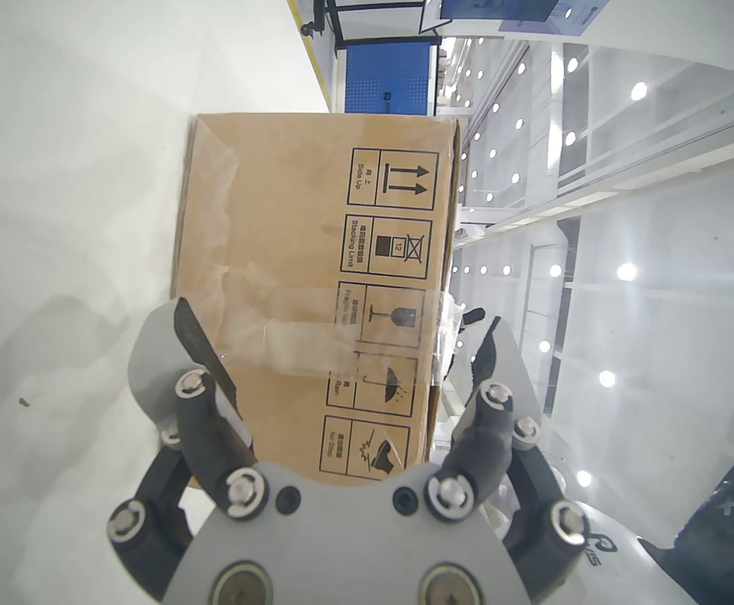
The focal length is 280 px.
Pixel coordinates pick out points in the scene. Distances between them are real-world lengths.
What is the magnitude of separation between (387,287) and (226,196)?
0.351 feet

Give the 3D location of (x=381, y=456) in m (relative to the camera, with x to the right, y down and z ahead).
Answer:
(0.017, 0.084, 0.153)

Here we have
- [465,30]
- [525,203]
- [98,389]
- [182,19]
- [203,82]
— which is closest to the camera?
[98,389]

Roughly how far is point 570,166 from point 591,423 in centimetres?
388.9

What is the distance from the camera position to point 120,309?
4.88 inches

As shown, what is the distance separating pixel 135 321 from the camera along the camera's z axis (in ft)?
0.433

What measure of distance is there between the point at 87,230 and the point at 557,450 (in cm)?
616.2

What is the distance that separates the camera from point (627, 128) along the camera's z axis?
3039mm

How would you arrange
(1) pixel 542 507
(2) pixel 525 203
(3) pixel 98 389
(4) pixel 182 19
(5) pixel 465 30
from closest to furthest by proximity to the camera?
1. (1) pixel 542 507
2. (3) pixel 98 389
3. (4) pixel 182 19
4. (5) pixel 465 30
5. (2) pixel 525 203

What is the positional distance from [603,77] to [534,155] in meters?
1.310

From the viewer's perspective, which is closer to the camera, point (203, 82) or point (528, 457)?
point (528, 457)

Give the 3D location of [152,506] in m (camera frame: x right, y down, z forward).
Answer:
(-0.050, 0.050, 0.064)

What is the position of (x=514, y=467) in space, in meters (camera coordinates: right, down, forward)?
(0.046, 0.045, 0.075)

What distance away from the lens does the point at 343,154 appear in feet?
0.507

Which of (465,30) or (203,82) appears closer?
(203,82)

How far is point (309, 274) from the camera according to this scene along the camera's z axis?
15.5 centimetres

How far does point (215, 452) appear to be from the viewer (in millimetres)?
66

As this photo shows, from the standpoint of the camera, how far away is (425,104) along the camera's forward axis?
108.84 inches

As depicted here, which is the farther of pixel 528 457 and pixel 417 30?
pixel 417 30

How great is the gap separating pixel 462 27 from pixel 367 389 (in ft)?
11.810

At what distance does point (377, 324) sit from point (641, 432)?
5.176 meters

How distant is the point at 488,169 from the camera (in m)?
5.590

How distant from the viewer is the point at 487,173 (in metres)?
5.634
